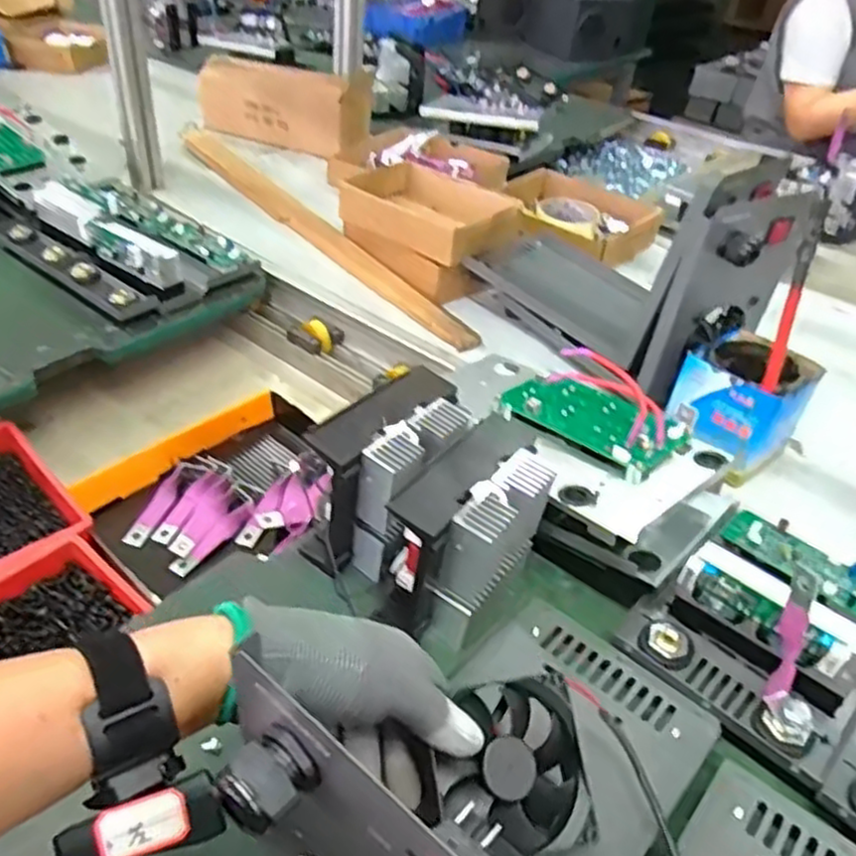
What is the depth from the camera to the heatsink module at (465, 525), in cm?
53.1
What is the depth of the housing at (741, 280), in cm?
73.0
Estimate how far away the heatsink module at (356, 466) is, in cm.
56.6
